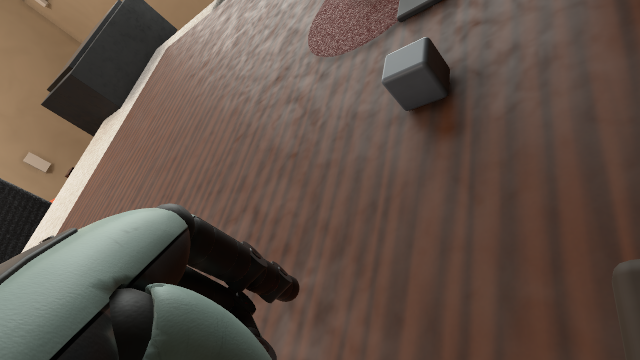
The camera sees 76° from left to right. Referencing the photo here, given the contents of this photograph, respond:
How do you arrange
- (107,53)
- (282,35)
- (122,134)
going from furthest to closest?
(107,53), (122,134), (282,35)

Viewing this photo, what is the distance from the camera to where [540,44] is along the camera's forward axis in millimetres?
431

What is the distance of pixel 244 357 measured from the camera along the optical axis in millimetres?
77

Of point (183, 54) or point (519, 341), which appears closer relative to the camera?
point (519, 341)

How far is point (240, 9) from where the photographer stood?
134.0 cm

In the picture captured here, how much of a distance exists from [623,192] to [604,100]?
0.093 m

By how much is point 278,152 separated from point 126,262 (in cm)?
59.9

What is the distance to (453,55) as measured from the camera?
513 millimetres

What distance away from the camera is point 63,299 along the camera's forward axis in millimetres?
62

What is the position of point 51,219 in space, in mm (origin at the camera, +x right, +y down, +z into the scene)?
(-1060, 156, 1622)

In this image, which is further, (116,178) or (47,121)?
(47,121)

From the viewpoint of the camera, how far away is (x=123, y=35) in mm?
2009

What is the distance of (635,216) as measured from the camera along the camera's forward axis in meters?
0.290

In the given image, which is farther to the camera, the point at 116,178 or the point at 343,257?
the point at 116,178

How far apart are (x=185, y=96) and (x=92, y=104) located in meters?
0.991

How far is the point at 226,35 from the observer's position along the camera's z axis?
1282 millimetres

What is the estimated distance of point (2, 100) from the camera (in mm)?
3762

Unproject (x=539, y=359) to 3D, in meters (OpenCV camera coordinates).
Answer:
(0.151, 0.123, 0.282)

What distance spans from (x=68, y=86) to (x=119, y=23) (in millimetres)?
406

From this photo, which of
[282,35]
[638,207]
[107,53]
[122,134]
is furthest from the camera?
[107,53]

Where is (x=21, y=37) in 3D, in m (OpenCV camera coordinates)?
(-2.905, -1.387, 3.996)

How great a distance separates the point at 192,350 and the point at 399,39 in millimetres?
611

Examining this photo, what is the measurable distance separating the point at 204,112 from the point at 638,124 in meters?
0.896
